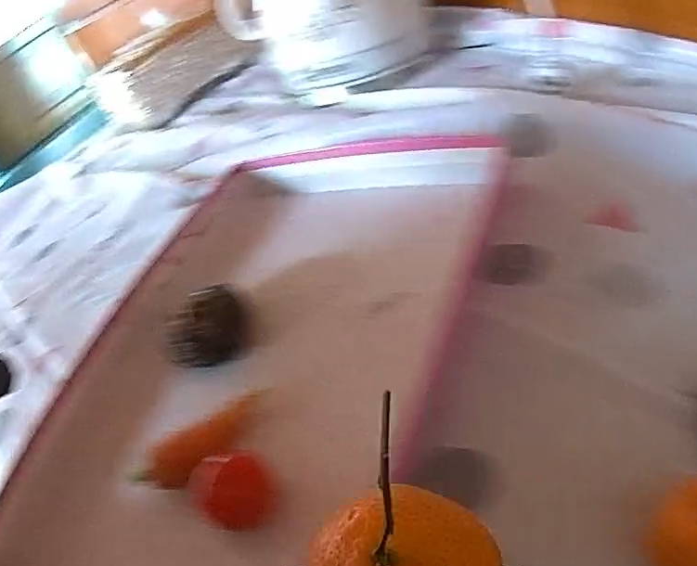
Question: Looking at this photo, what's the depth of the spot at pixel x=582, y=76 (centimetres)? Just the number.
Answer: 41.7

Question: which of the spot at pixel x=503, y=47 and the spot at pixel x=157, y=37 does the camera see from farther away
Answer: spot at pixel x=157, y=37

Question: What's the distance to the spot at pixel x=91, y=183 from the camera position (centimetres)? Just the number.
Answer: 60.4

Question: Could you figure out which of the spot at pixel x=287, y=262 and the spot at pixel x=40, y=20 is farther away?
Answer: spot at pixel x=40, y=20

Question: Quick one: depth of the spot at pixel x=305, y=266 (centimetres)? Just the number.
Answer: 31.3

